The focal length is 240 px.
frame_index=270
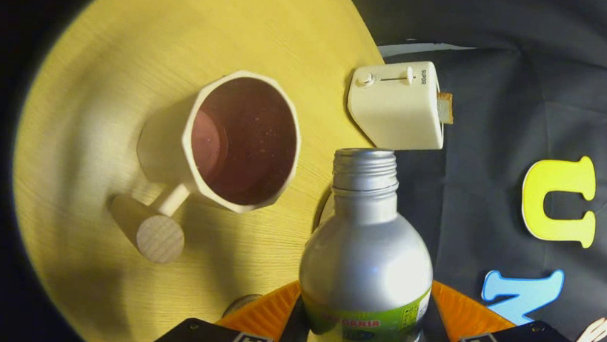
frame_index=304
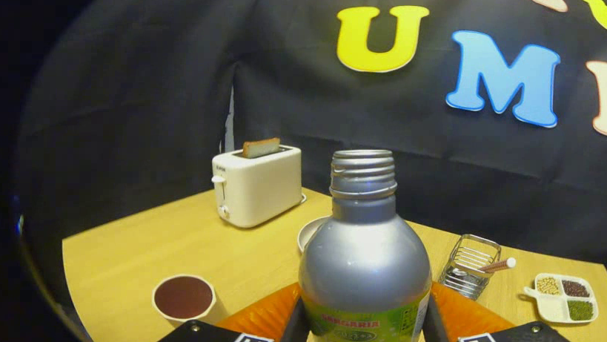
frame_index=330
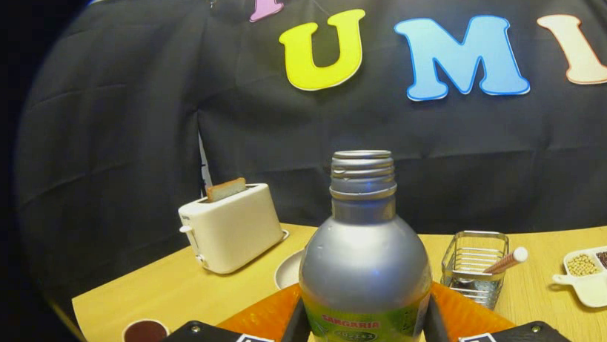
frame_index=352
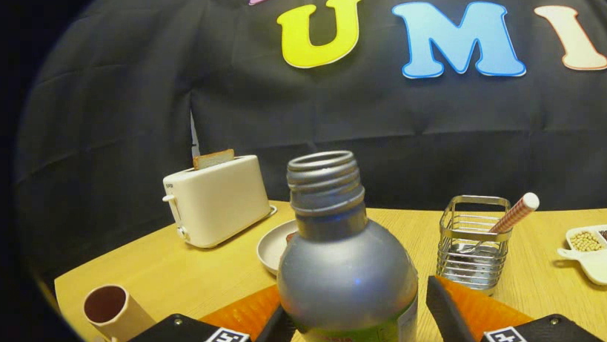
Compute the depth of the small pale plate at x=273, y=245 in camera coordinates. about 39.4 cm
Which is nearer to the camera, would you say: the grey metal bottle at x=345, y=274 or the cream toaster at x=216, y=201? the grey metal bottle
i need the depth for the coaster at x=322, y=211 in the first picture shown about 40.1 cm
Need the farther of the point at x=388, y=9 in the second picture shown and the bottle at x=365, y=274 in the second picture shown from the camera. the point at x=388, y=9 in the second picture shown
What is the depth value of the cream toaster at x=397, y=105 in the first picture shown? about 38.7 cm
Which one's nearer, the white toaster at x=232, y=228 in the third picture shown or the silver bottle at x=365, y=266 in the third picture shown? the silver bottle
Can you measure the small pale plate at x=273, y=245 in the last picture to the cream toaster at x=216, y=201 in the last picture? about 17.2 cm
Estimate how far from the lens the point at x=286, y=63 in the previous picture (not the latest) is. about 75.0 cm
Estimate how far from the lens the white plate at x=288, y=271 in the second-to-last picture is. about 40.1 cm
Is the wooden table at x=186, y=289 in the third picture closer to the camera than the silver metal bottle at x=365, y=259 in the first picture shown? no
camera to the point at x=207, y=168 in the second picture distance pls about 108.4 cm
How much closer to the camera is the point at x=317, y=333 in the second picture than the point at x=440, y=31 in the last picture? 34.3 cm
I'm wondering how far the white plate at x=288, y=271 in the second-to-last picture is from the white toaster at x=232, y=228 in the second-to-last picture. about 17.1 cm
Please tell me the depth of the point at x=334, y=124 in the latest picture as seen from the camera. about 65.2 cm
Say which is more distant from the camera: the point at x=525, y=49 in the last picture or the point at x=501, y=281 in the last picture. the point at x=525, y=49 in the last picture
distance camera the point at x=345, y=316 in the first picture about 8.3 cm
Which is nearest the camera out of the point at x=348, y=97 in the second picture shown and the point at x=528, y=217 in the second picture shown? the point at x=528, y=217 in the second picture shown
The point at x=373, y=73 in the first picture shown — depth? about 43.3 cm
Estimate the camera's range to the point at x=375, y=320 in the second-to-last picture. about 7.9 cm
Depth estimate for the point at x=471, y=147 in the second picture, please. about 51.8 cm
